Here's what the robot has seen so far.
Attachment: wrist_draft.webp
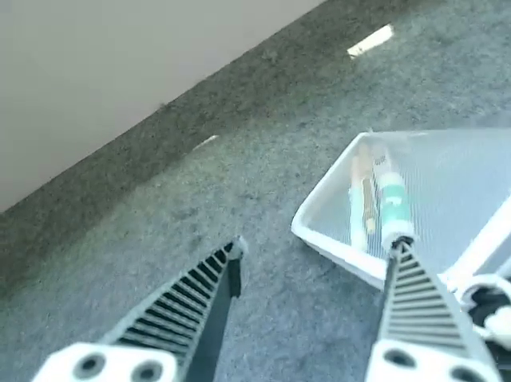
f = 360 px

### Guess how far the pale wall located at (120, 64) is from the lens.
roughly 42 centimetres

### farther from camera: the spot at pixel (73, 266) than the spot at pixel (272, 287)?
yes

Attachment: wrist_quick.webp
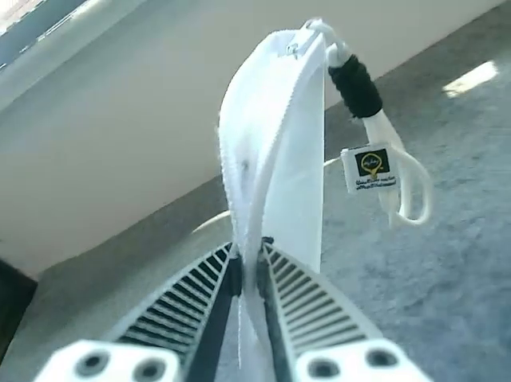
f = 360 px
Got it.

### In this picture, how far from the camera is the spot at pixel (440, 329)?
roughly 25 centimetres

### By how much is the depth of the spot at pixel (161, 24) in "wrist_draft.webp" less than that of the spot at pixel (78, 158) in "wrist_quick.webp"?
8 centimetres

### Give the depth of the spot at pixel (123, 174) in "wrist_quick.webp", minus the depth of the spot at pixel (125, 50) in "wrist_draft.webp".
10 centimetres

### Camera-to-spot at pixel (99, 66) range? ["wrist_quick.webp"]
roughly 42 centimetres

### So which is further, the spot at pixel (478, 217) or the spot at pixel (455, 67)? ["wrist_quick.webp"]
the spot at pixel (455, 67)

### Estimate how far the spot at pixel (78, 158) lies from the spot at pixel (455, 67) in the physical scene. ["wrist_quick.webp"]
roughly 51 centimetres

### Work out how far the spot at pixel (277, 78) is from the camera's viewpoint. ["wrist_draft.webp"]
roughly 46 centimetres

